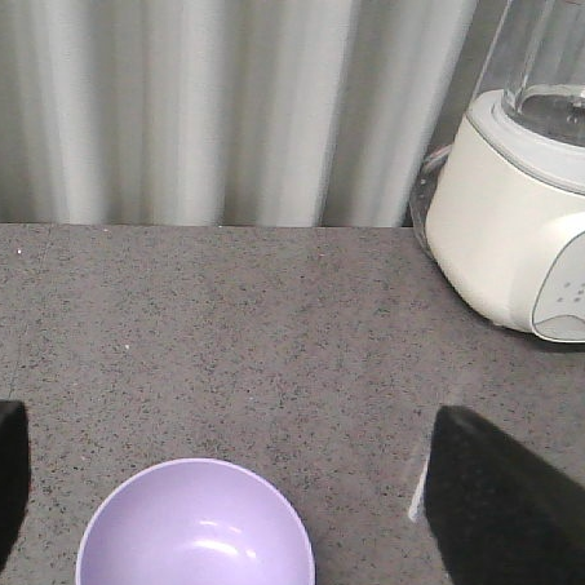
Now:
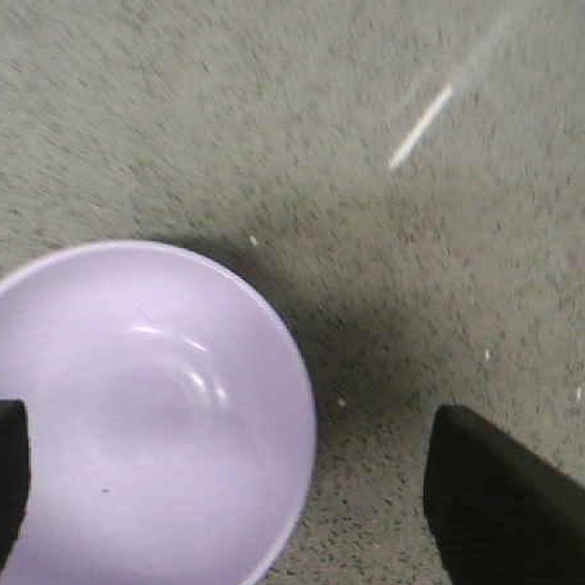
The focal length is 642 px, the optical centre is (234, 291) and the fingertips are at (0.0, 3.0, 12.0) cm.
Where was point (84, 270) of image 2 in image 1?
[162, 481]
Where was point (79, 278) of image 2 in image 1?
[159, 487]
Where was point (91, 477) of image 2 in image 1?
out of view
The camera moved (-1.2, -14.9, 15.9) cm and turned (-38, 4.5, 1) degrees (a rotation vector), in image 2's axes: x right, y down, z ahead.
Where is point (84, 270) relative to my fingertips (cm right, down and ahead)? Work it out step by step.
In image 1: (162, 481)
Lens distortion: small
Without the rotation = (162, 481) rotated by (38, -4.5, -1) degrees = (105, 39)
Shift in y = 39 − 270 = -231 px
Pixels from centre = 39 − 291 = -252 px
Depth = (focal length × move down − pixels from centre × move ahead) / shift = (642 × (-14.9) − (-252) × 15.9) / (-231) = (-9565.8 − (-4006.8)) / (-231) = -5559 / (-231) = 24.1 cm
Right of the camera = (x − centre x) × depth / focal length = (84 − 234) × 24.1 / 642 = -5.6 cm
Down from the camera = (y − centre y) × depth / focal length = (270 − 291) × 24.1 / 642 = -0.8 cm
Offset = (right, down, depth) − fingertips = (-5.6, -0.8, 24.1) − (0.0, 3.0, 12.0) = (-5.6, -3.8, 12.1) cm
Would the fingertips close on that exact spot? no
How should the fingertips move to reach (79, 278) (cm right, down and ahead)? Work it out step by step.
In image 1: (159, 487)
Lens distortion: small
Without the rotation = (159, 487) rotated by (38, -4.5, -1) degrees = (103, 46)
Shift in y = 46 − 278 = -232 px
Pixels from centre = 46 − 291 = -245 px
Depth = (focal length × move down − pixels from centre × move ahead) / shift = (642 × (-14.9) − (-245) × 15.9) / (-232) = (-9565.8 − (-3895.5)) / (-232) = -5670.3 / (-232) = 24.4 cm
Right of the camera = (x − centre x) × depth / focal length = (79 − 234) × 24.4 / 642 = -5.9 cm
Down from the camera = (y − centre y) × depth / focal length = (278 − 291) × 24.4 / 642 = -0.5 cm
Offset = (right, down, depth) − fingertips = (-5.9, -0.5, 24.4) − (0.0, 3.0, 12.0) = (-5.9, -3.5, 12.4) cm
Would the fingertips close on that exact spot? no
